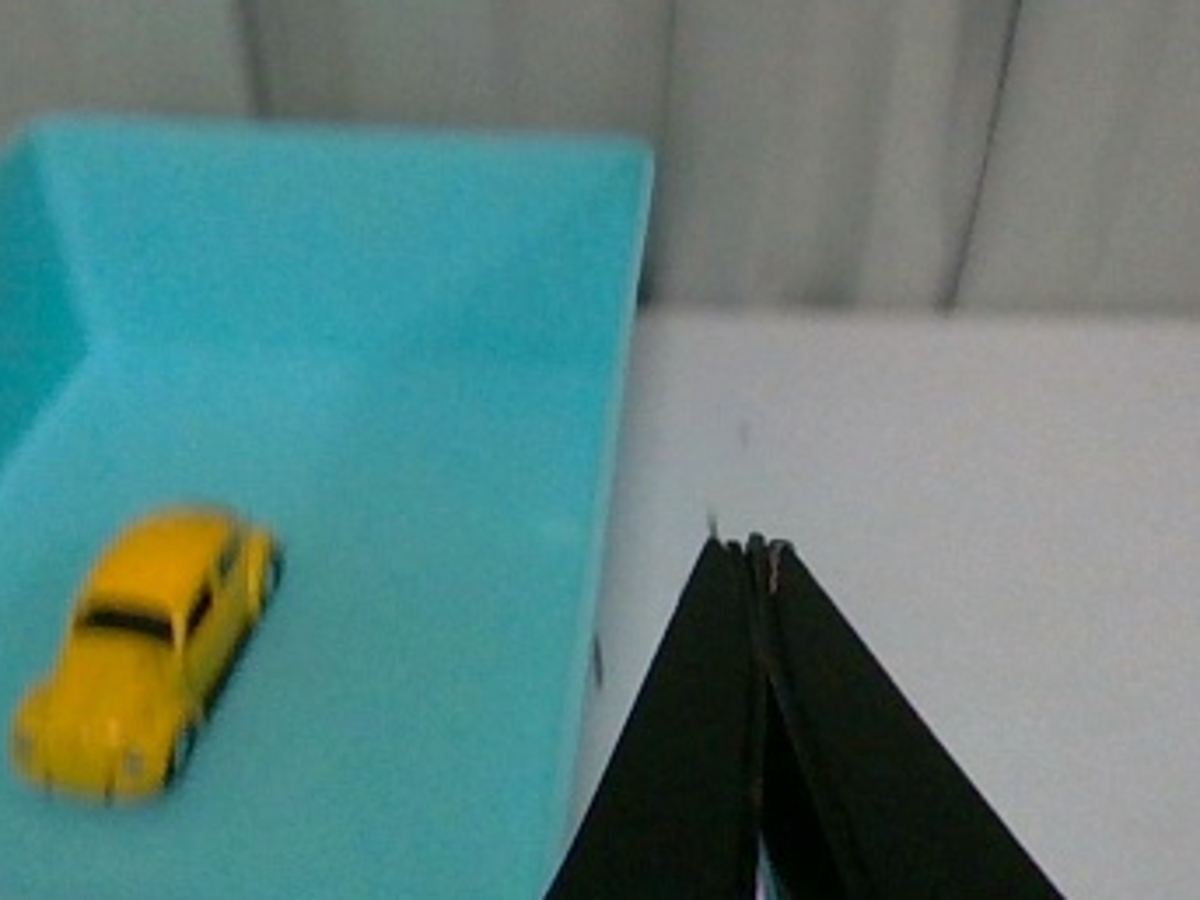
Prompt: What is the maximum extent of the yellow beetle toy? A rough figure will do.
Response: 9 cm

Prompt: I want to know how far the yellow beetle toy is from the camera. A rough figure will do.
Response: 39 cm

Prompt: Can I get the width of the yellow beetle toy? A rough figure will do.
Response: 5 cm

